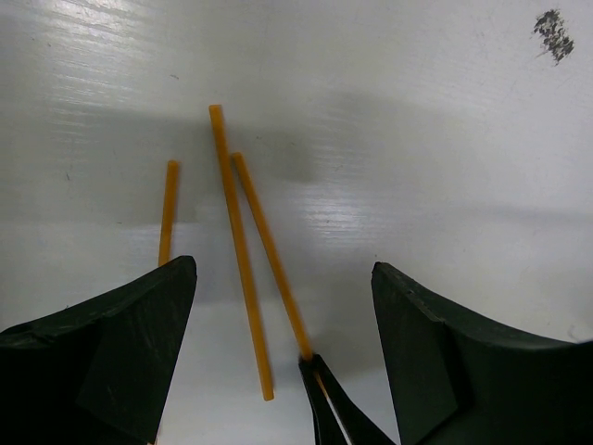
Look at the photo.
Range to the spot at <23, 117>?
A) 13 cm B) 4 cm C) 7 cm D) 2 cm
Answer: A) 13 cm
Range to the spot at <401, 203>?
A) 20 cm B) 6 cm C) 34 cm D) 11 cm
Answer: A) 20 cm
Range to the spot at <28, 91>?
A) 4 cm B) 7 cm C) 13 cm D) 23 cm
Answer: C) 13 cm
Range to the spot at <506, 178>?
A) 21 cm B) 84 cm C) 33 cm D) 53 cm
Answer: A) 21 cm
